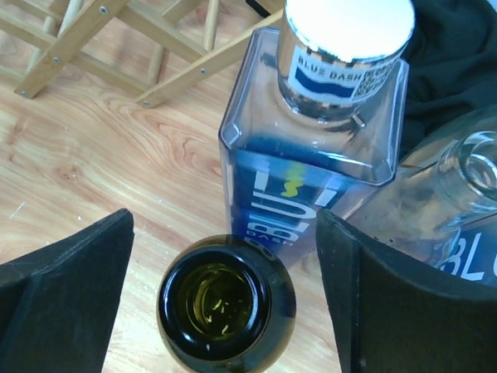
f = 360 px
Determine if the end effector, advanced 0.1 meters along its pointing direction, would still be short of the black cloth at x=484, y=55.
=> yes
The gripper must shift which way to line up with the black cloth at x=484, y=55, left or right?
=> right
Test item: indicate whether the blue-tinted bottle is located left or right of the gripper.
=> right
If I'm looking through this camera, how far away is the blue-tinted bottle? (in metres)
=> 0.112
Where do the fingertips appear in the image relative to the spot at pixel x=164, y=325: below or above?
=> above
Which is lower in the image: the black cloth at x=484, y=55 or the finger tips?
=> the finger tips
